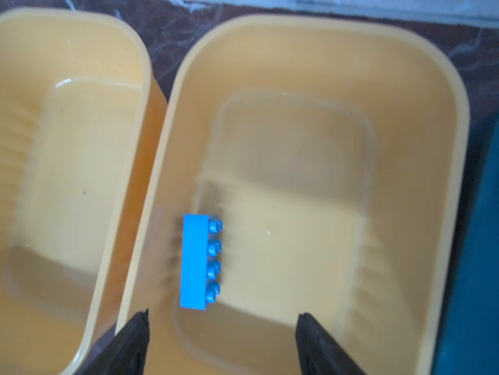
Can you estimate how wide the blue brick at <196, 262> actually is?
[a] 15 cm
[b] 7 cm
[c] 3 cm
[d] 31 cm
c

